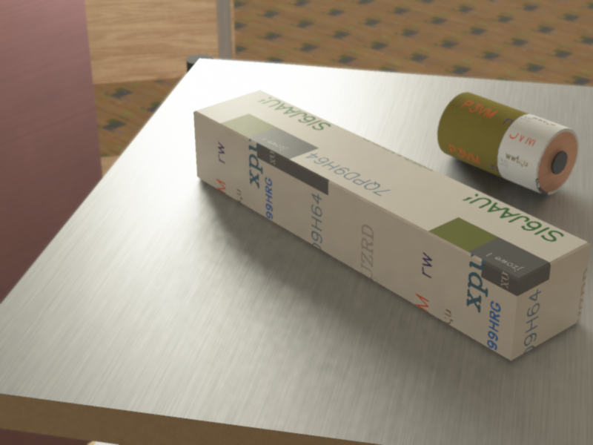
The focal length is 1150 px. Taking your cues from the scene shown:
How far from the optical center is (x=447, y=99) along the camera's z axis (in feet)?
2.117

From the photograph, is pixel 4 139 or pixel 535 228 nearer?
pixel 535 228

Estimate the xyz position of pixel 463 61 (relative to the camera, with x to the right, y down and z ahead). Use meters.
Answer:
(0.594, -0.573, 4.073)

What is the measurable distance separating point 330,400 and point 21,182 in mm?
879

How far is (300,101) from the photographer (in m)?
0.645

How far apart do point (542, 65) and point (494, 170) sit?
360.0 centimetres

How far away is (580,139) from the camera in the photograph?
1.956ft

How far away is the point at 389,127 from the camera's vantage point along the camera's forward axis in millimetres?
612

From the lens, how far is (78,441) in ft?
4.670

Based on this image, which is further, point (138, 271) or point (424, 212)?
point (138, 271)

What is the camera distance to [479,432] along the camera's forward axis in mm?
391

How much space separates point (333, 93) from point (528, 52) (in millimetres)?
3625

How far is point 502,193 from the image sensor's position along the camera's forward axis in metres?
0.545

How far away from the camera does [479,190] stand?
0.548 meters

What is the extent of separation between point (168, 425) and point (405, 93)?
12.11 inches

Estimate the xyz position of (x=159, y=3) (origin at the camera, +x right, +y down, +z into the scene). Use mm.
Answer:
(-263, -422, 2205)

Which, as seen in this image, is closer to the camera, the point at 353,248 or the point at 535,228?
the point at 535,228
